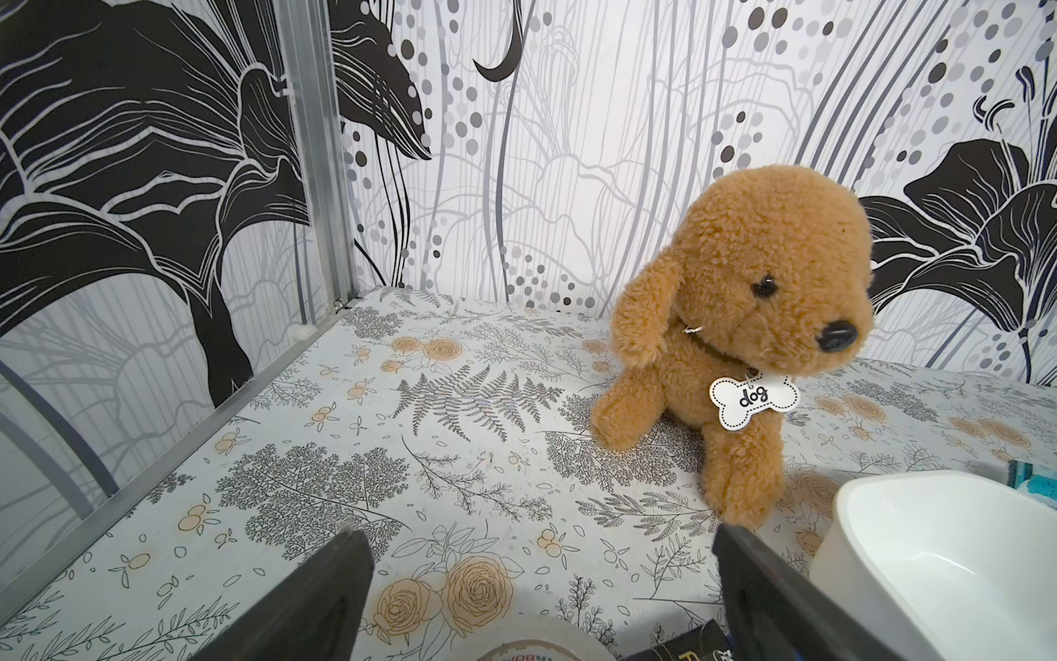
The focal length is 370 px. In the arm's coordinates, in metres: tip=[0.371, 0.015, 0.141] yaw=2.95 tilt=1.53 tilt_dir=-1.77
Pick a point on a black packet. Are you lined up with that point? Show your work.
Black packet: at (699, 637)
Going straight down, the gripper lands: below the image
Offset right in the image ≈ 0.101 m
Offset up in the image ≈ 0.036 m
Image right, in the arm's axes = (cos(yaw), sin(yaw)) = (cos(2.95), sin(2.95)) = (-0.982, 0.190)
Image up, in the arm's axes = (-sin(yaw), cos(yaw)) = (-0.190, -0.982)
Move = offset right × image right + offset up × image up = 0.101 × (-0.982, 0.190) + 0.036 × (-0.190, -0.982) = (-0.106, -0.016) m
New position = tip + move = (0.371, 0.015) + (-0.106, -0.016) = (0.265, -0.001) m
Distance to move = √((-0.106)² + (-0.016)²) = 0.107 m
Lined up (within 0.02 m)? 0.107 ≥ 0.02, so no
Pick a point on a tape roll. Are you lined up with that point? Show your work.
Tape roll: at (526, 637)
Going straight down, the gripper lands: below the image
Offset right in the image ≈ 0.016 m
Offset up in the image ≈ 0.041 m
Image right, in the arm's axes = (cos(yaw), sin(yaw)) = (cos(2.95), sin(2.95)) = (-0.982, 0.190)
Image up, in the arm's axes = (-sin(yaw), cos(yaw)) = (-0.190, -0.982)
Move = offset right × image right + offset up × image up = 0.016 × (-0.982, 0.190) + 0.041 × (-0.190, -0.982) = (-0.024, -0.037) m
New position = tip + move = (0.371, 0.015) + (-0.024, -0.037) = (0.347, -0.022) m
Distance to move = √((-0.024)² + (-0.037)²) = 0.044 m
Lined up (within 0.02 m)? 0.044 ≥ 0.02, so no
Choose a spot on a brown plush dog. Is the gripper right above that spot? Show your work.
Brown plush dog: at (761, 271)
Going straight down, the gripper lands: below the image
Offset right in the image ≈ 0.129 m
Offset up in the image ≈ 0.147 m
Image right, in the arm's axes = (cos(yaw), sin(yaw)) = (cos(2.95), sin(2.95)) = (-0.982, 0.190)
Image up, in the arm's axes = (-sin(yaw), cos(yaw)) = (-0.190, -0.982)
Move = offset right × image right + offset up × image up = 0.129 × (-0.982, 0.190) + 0.147 × (-0.190, -0.982) = (-0.155, -0.120) m
New position = tip + move = (0.371, 0.015) + (-0.155, -0.120) = (0.216, -0.105) m
Distance to move = √((-0.155)² + (-0.120)²) = 0.196 m
Lined up (within 0.02 m)? 0.196 ≥ 0.02, so no
